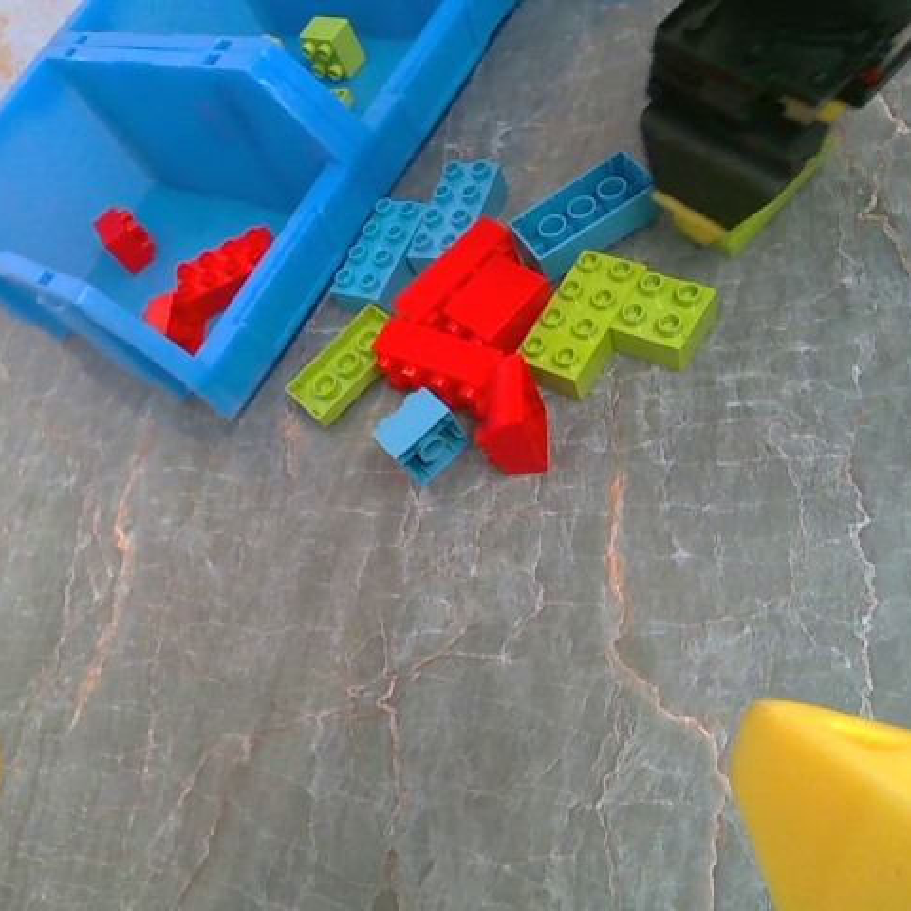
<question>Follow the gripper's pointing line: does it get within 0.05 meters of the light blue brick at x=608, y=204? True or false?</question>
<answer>False</answer>
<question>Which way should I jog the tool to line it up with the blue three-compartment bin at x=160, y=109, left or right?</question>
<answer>Left</answer>
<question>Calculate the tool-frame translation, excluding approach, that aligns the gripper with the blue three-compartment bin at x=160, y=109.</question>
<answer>Left: 0.122 meters, then up: 0.066 meters</answer>
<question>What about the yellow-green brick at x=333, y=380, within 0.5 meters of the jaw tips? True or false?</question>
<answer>True</answer>
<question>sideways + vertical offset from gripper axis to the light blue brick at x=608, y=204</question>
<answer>Right: 0.115 meters, then up: 0.027 meters</answer>
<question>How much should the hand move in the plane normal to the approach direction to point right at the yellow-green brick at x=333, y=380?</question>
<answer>Left: 0.015 meters, then down: 0.061 meters</answer>
